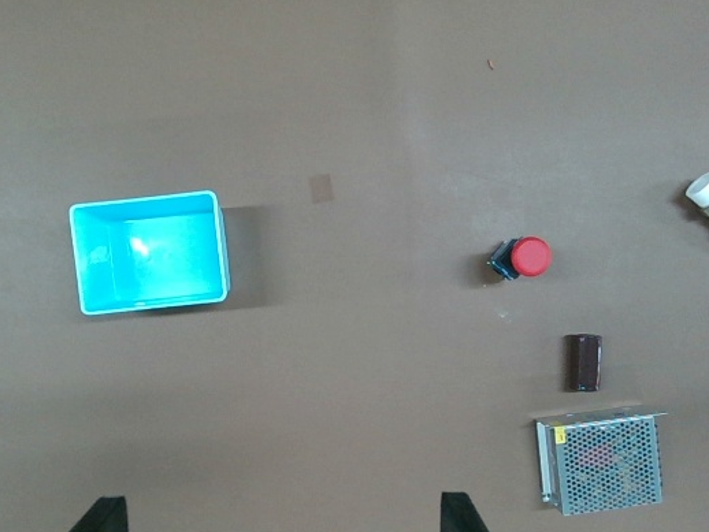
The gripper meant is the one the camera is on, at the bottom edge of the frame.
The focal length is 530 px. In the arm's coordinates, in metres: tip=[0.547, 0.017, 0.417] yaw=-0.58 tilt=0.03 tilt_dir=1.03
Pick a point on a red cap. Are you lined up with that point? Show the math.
Red cap: pixel (530, 253)
Where the gripper would land: (312, 342)
Error right in the image ~ 0.215 m
Error up in the image ~ 0.092 m
Image right, in the arm's axes = (cos(yaw), sin(yaw)) = (cos(-0.58), sin(-0.58)) = (0.836, -0.548)
Image up, in the arm's axes = (-sin(yaw), cos(yaw)) = (0.548, 0.836)
Move = error right * image right + error up * image up = 0.215 * (0.836, -0.548) + 0.092 * (0.548, 0.836) = (0.230, -0.041) m
New position = tip + move = (0.547, 0.017) + (0.230, -0.041) = (0.777, -0.024) m
Distance to move = sqrt(0.230**2 + (-0.041)**2) = 0.234 m
Lined up (within 0.02 m)? 0.234 >= 0.02, so no
